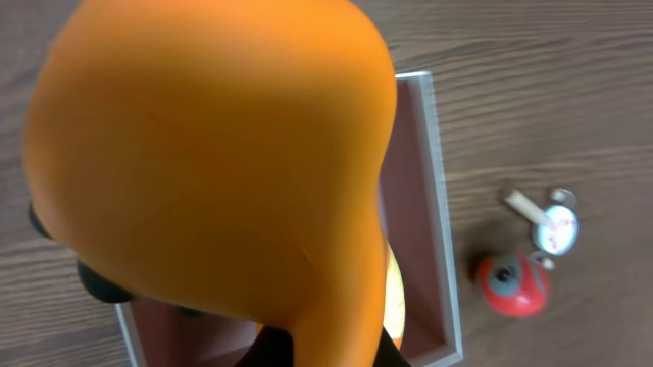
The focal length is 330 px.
Which has more distance from the camera: pixel 49,318 or pixel 522,167?
pixel 522,167

Let me check the distance from pixel 412,304 to pixel 64,16. Report lengths in m. Digits only.
0.333

What depth would a depth sensor at the camera report for pixel 592,58, in m? Digits only.
0.344

Which sits further from the lens, pixel 412,304 or pixel 592,303?
pixel 592,303

distance from camera to pixel 64,16, in m? Digits only.
0.223

the depth at pixel 615,116, in m? Digits only.
0.361

